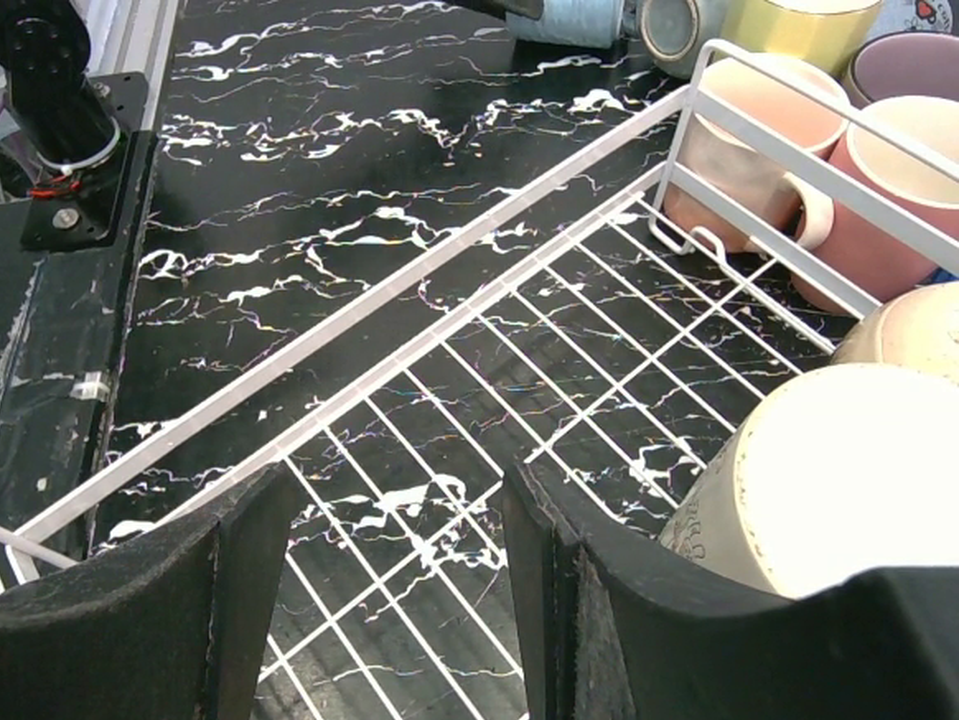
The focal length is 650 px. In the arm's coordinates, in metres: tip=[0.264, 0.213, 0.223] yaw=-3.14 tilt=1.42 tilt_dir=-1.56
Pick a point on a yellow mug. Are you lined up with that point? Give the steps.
Yellow mug: at (818, 32)
Going straight down, the gripper lands at: (438, 645)
Offset right in the picture ≈ 0.230 m
Offset up in the picture ≈ 0.310 m
Picture right, in the arm's axes = (cos(yaw), sin(yaw)) = (cos(-3.14), sin(-3.14)) = (-1.000, -0.002)
Picture up, in the arm's axes = (-sin(yaw), cos(yaw)) = (0.002, -1.000)
Move = offset right × picture right + offset up × picture up = 0.230 × (-1.000, -0.002) + 0.310 × (0.002, -1.000) = (-0.229, -0.310) m
Target = tip + move = (0.264, 0.213) + (-0.229, -0.310) = (0.035, -0.097) m
Length of the move = √((-0.229)² + (-0.310)²) = 0.385 m
Lined up (within 0.02 m)? 0.385 ≥ 0.02, so no
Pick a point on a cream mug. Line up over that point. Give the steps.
Cream mug: at (832, 486)
Going straight down, the gripper lands at: (438, 645)
Offset right in the picture ≈ 0.124 m
Offset up in the picture ≈ 0.012 m
Picture right, in the arm's axes = (cos(yaw), sin(yaw)) = (cos(-3.14), sin(-3.14)) = (-1.000, -0.002)
Picture up, in the arm's axes = (-sin(yaw), cos(yaw)) = (0.002, -1.000)
Move = offset right × picture right + offset up × picture up = 0.124 × (-1.000, -0.002) + 0.012 × (0.002, -1.000) = (-0.124, -0.012) m
Target = tip + move = (0.264, 0.213) + (-0.124, -0.012) = (0.140, 0.201) m
Length of the move = √((-0.124)² + (-0.012)²) = 0.125 m
Lined up to begin with (within 0.02 m)? 0.125 ≥ 0.02, so no
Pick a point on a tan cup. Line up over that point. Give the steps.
Tan cup: at (725, 163)
Going straight down, the gripper lands at: (438, 645)
Offset right in the picture ≈ 0.172 m
Offset up in the picture ≈ 0.242 m
Picture right, in the arm's axes = (cos(yaw), sin(yaw)) = (cos(-3.14), sin(-3.14)) = (-1.000, -0.002)
Picture up, in the arm's axes = (-sin(yaw), cos(yaw)) = (0.002, -1.000)
Move = offset right × picture right + offset up × picture up = 0.172 × (-1.000, -0.002) + 0.242 × (0.002, -1.000) = (-0.172, -0.242) m
Target = tip + move = (0.264, 0.213) + (-0.172, -0.242) = (0.092, -0.029) m
Length of the move = √((-0.172)² + (-0.242)²) = 0.297 m
Lined up to begin with (within 0.02 m)? 0.297 ≥ 0.02, so no
